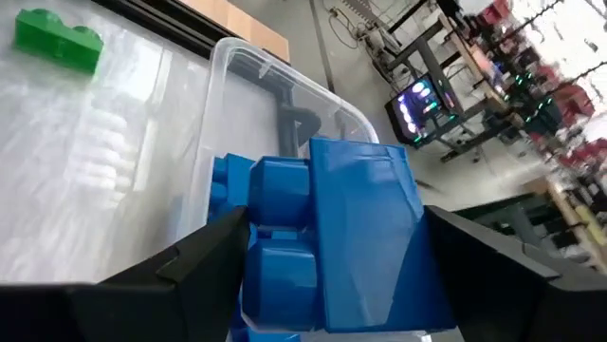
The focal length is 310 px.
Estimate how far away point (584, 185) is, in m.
2.465
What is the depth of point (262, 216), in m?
0.094
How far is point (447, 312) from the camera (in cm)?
8.5
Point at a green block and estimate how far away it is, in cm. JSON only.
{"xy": [70, 46], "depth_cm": 29.0}
